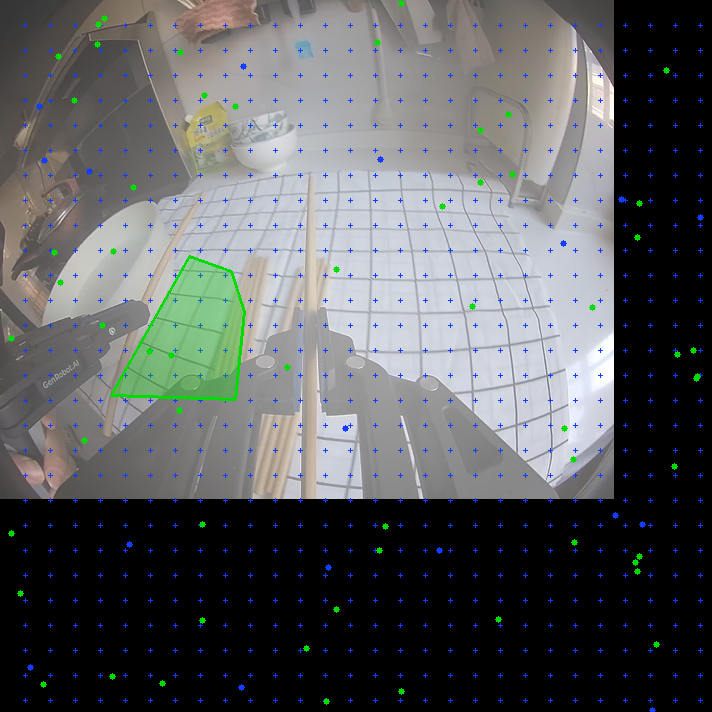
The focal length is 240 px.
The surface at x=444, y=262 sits twenty-three centimetres from the camera.
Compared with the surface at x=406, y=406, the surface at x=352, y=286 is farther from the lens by seventeen centimetres.
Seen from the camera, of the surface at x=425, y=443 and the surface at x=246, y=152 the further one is the surface at x=246, y=152.
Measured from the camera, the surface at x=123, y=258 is thirty-two centimetres away.
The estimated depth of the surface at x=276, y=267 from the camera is twenty-seven centimetres.
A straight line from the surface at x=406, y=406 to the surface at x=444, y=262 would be twenty-one centimetres long.
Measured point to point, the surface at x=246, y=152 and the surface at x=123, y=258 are thirty centimetres apart.
